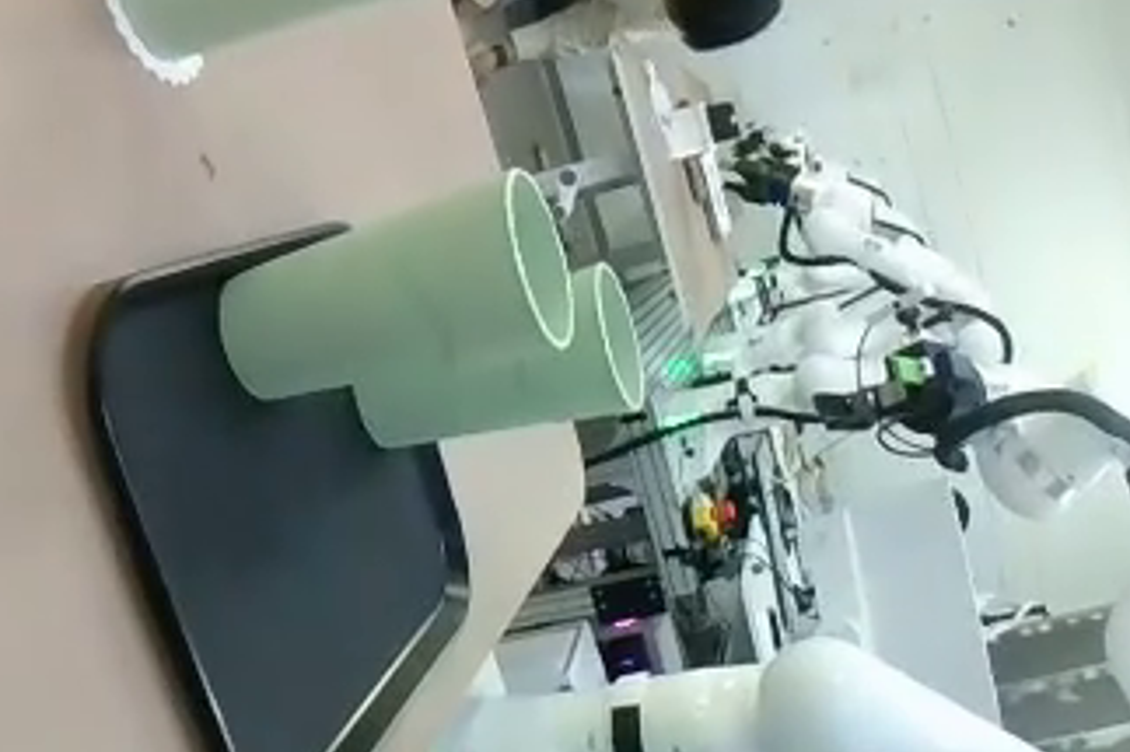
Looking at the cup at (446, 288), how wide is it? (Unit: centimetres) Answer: 7.3 centimetres.
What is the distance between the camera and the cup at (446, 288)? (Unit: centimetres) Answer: 55.6 centimetres.
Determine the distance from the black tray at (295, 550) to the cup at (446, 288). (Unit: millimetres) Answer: 163 millimetres.
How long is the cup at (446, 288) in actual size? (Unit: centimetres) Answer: 17.0 centimetres.
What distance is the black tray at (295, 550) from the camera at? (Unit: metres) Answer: 0.632 metres.
